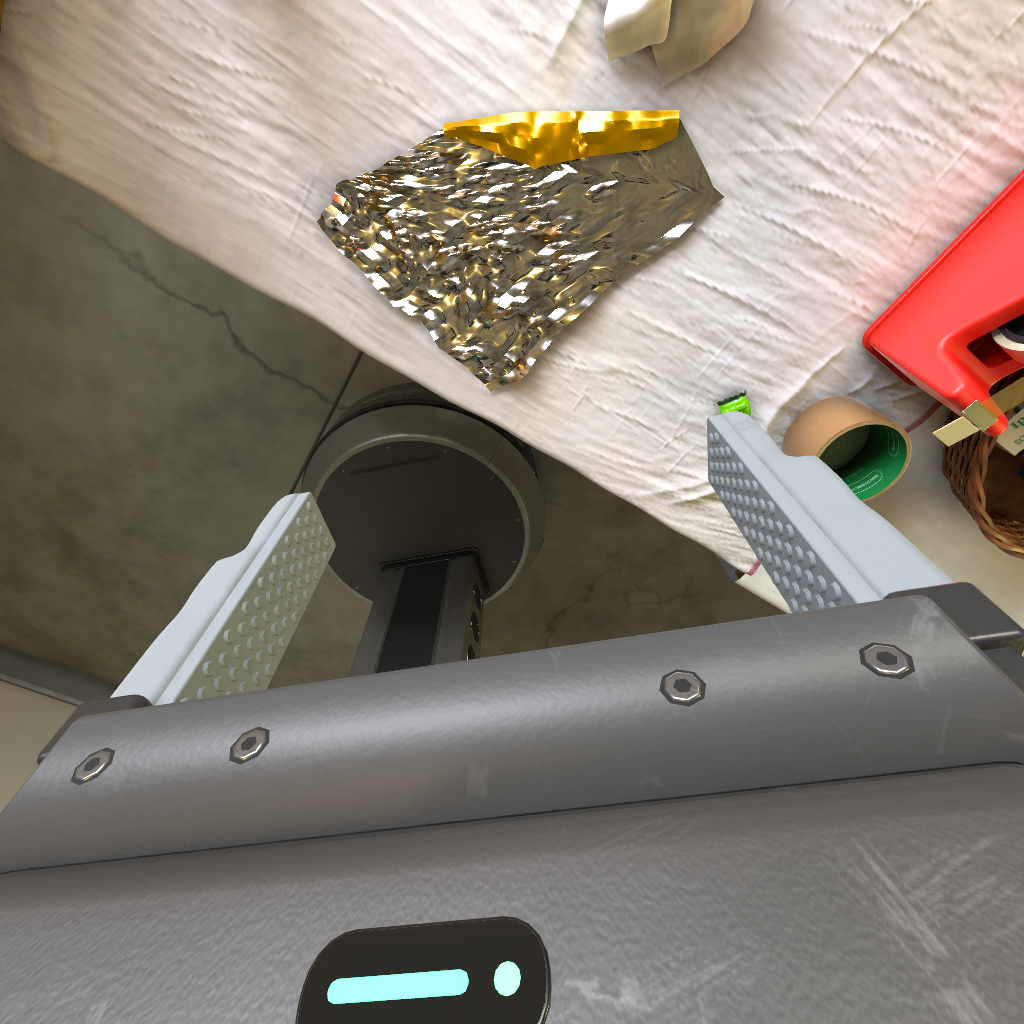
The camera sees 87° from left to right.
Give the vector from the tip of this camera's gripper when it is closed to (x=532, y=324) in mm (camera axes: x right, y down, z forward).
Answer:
(18, -149, 294)

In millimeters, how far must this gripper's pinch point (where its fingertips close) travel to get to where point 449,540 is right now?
1036

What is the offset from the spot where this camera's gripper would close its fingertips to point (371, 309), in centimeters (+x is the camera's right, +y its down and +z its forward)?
(-11.7, -16.2, 29.6)

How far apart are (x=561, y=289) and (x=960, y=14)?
0.997 ft

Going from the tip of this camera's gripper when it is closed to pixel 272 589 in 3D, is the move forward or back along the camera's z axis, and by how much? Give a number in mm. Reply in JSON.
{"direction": "back", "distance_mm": 26}

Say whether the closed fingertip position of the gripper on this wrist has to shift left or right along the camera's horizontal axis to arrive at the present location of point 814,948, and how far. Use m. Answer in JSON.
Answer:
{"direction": "right", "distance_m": 0.022}

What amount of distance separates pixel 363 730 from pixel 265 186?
18.35 inches

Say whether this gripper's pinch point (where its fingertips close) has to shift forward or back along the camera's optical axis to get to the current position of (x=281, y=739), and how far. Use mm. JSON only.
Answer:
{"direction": "back", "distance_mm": 90}

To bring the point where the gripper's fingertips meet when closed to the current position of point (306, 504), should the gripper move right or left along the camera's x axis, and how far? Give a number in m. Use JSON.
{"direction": "left", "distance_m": 0.056}

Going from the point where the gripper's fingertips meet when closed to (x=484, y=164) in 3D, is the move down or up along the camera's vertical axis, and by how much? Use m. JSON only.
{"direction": "up", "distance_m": 0.247}

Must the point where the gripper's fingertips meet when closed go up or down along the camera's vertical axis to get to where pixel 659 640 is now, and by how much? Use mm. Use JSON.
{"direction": "down", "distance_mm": 23}

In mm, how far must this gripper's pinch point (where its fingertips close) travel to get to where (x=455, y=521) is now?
1006

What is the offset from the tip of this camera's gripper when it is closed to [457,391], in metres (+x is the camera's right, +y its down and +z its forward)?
(-0.048, -0.102, 0.333)

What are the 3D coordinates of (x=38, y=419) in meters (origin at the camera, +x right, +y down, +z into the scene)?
(-1.153, -0.225, 1.302)

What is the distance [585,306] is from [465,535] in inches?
30.73

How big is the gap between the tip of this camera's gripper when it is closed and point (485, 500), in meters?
0.972

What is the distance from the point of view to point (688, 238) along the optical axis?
0.420 meters

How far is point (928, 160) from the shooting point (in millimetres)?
392

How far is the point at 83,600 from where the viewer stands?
1.610m

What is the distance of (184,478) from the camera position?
4.551ft
